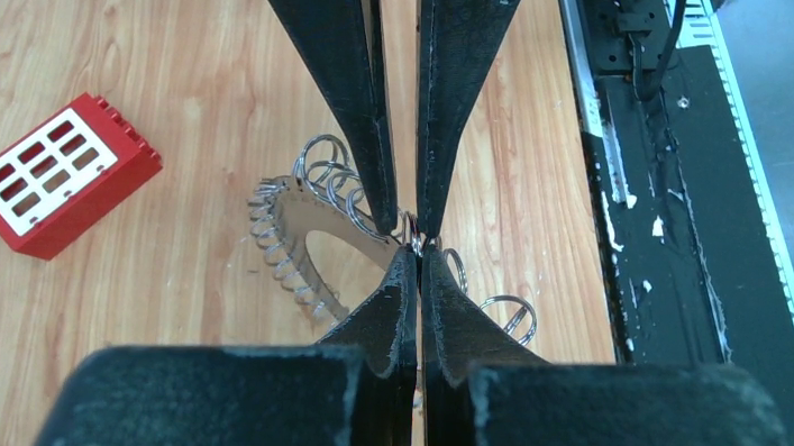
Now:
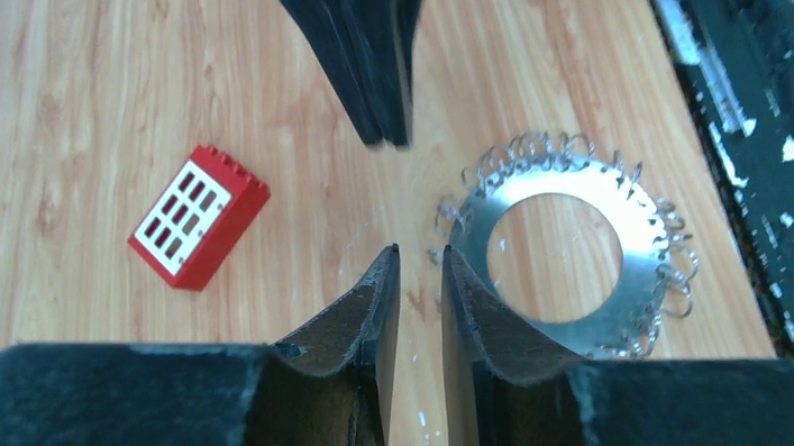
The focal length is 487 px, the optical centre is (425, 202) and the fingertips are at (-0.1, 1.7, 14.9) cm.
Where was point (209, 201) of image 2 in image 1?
[87, 159]
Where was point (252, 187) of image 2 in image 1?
[143, 154]
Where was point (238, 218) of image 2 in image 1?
[119, 186]
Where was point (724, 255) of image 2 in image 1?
[596, 308]
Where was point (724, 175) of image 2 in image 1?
[606, 238]
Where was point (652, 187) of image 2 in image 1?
[547, 237]
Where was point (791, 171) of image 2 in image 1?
[656, 245]
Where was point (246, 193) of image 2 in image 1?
[135, 160]
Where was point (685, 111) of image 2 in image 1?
[584, 176]
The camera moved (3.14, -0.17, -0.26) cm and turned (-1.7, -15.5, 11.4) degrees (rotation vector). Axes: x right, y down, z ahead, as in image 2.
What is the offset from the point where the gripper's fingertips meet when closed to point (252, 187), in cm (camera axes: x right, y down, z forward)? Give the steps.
Same point in image 1: (143, 154)
Lens distortion: small
Corrected for the turn = (143, 154) rotated by (1.7, 15.5, -11.4) degrees = (293, 184)
Shift in x = 293 - 252 = 41 px
Pixels from centre = 293 - 425 = -132 px
Depth = (focal length * move right - pixels from centre * move ahead) / shift = (487 * 3.14 - (-132) * (-0.26)) / 41 = (1529.18 - 34.32) / 41 = 1494.86 / 41 = 36.5 cm
Right of the camera = (x - centre x) * depth / focal length = (252 - 425) * 36.5 / 487 = -13.0 cm
Down from the camera = (y - centre y) * depth / focal length = (187 - 202) * 36.5 / 487 = -1.1 cm
Offset = (right, down, depth) - fingertips = (-13.0, -1.1, 36.5) - (-0.1, 1.7, 14.9) = (-12.9, -2.8, 21.6) cm
Would closing now pinch that exact spot? no
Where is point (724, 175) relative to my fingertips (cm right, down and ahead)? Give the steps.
Same point in image 1: (606, 238)
Lens distortion: small
Corrected for the turn = (606, 238) rotated by (1.7, 15.5, -11.4) degrees = (779, 171)
Shift in x = 779 - 724 = 55 px
Pixels from centre = 779 - 425 = 354 px
Depth = (focal length * move right - pixels from centre * move ahead) / shift = (487 * 3.14 - 354 * (-0.26)) / 55 = (1529.18 - (-92.04)) / 55 = 1621.22 / 55 = 29.5 cm
Right of the camera ~ 18.3 cm
Down from the camera ~ -1.6 cm
Offset = (right, down, depth) - fingertips = (18.3, -1.6, 29.5) - (-0.1, 1.7, 14.9) = (18.4, -3.3, 14.6) cm
Would closing now pinch that exact spot? no
